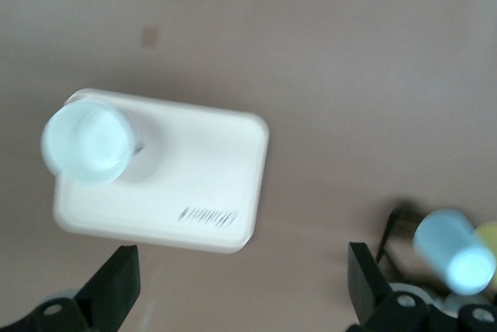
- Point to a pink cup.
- I can't tell, because I don't see any pink cup.
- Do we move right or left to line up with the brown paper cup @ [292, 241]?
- This photo doesn't show any brown paper cup.
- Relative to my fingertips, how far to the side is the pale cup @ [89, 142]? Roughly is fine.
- left: 0.26 m
